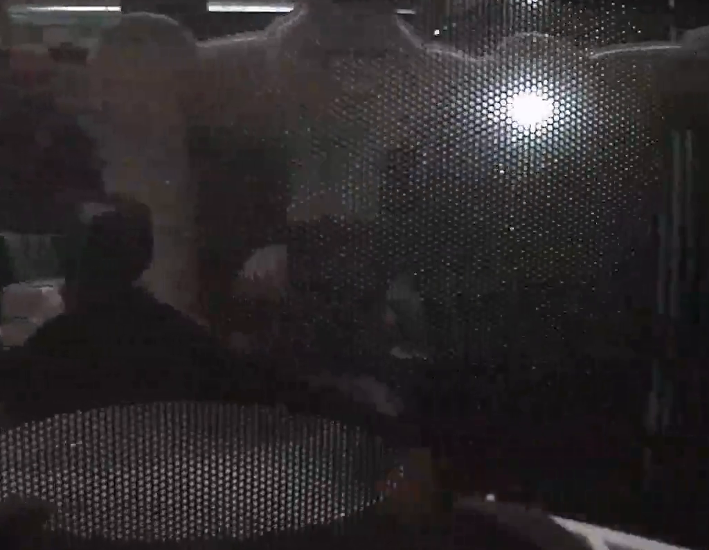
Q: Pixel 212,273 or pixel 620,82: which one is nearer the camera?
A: pixel 212,273
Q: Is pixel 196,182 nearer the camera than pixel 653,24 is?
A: yes
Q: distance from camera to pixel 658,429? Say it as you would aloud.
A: twenty-one centimetres
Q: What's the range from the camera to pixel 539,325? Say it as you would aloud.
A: nineteen centimetres
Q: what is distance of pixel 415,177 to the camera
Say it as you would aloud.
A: sixteen centimetres
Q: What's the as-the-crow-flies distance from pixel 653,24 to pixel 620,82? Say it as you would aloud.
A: two centimetres
